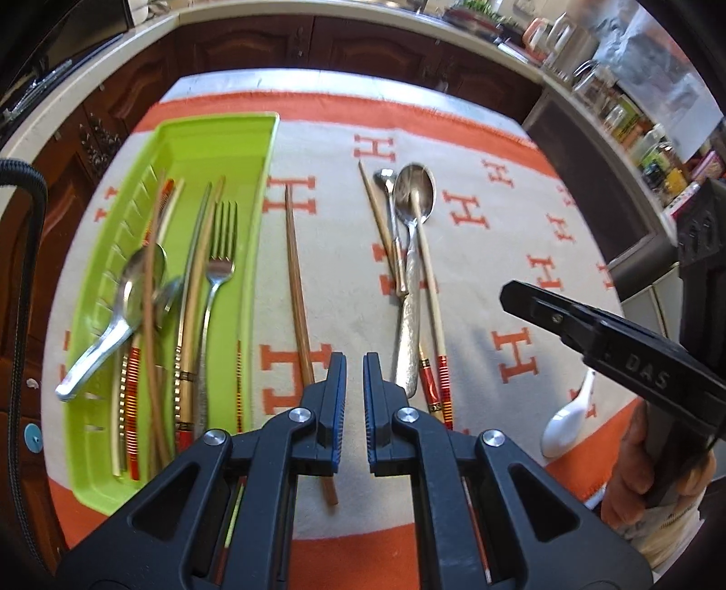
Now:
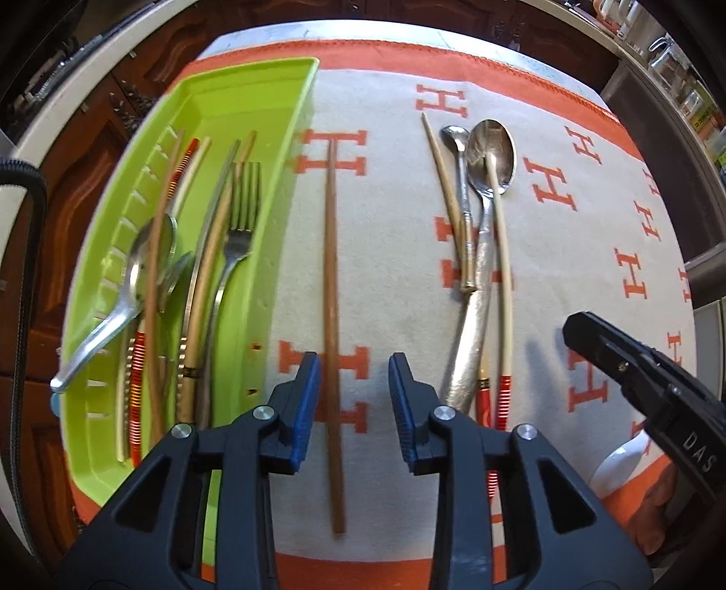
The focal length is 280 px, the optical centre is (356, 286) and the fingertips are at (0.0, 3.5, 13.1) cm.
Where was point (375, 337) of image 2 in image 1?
[334, 336]
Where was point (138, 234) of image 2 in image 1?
[127, 261]
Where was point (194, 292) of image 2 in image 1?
[186, 309]
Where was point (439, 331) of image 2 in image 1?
[383, 328]
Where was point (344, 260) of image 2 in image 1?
[305, 279]
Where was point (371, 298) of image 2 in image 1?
[328, 307]
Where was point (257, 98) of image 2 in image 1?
[225, 146]
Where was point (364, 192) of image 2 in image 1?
[316, 226]
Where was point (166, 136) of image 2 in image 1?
[148, 175]
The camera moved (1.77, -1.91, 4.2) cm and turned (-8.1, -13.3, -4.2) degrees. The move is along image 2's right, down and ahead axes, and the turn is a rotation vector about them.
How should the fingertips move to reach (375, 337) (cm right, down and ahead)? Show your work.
In image 1: (334, 336)
Lens distortion: small
Without the rotation = (334, 336) rotated by (8.1, 13.3, 4.2) degrees = (397, 297)
Parallax in y = 297 - 337 = -40 px
Pixels from centre = 297 - 286 = 11 px
Depth = (focal length * move down - pixels from centre * move ahead) / parallax = (280 * (-1.91) - 11 * 4.2) / (-40) = (-534.8 - 46.2) / (-40) = -581 / (-40) = 14.5 cm
Right of the camera = (x - centre x) * depth / focal length = (375 - 356) * 14.5 / 280 = 1.0 cm
Down from the camera = (y - centre y) * depth / focal length = (337 - 286) * 14.5 / 280 = 2.6 cm
From the fingertips = (right, down, depth) - fingertips = (1.0, 2.6, 14.5) - (0.0, 3.5, 13.1) = (1.0, -0.9, 1.4) cm
Would the fingertips close on that exact spot? no
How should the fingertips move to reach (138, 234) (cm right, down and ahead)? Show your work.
In image 1: (127, 261)
Lens distortion: significant, but it mostly cancels in the depth
Without the rotation = (127, 261) rotated by (8.1, 13.3, 4.2) degrees = (219, 214)
Parallax in x = 219 - 138 = 81 px
Pixels from centre = 219 - 356 = -137 px
Depth = (focal length * move right - pixels from centre * move ahead) / parallax = (280 * 1.77 - (-137) * 4.2) / 81 = (495.6 - (-575.4)) / 81 = 1071 / 81 = 13.2 cm
Right of the camera ~ -13.6 cm
Down from the camera ~ -3.2 cm
From the fingertips = (right, down, depth) - fingertips = (-13.6, -3.2, 13.2) - (0.0, 3.5, 13.1) = (-13.6, -6.7, 0.1) cm
Would the fingertips close on that exact spot? no
